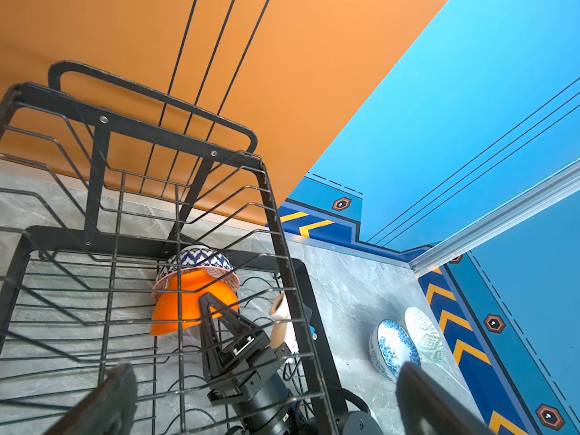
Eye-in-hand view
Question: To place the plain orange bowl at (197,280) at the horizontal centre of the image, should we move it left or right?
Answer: right

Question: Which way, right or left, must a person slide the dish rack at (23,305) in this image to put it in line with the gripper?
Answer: right

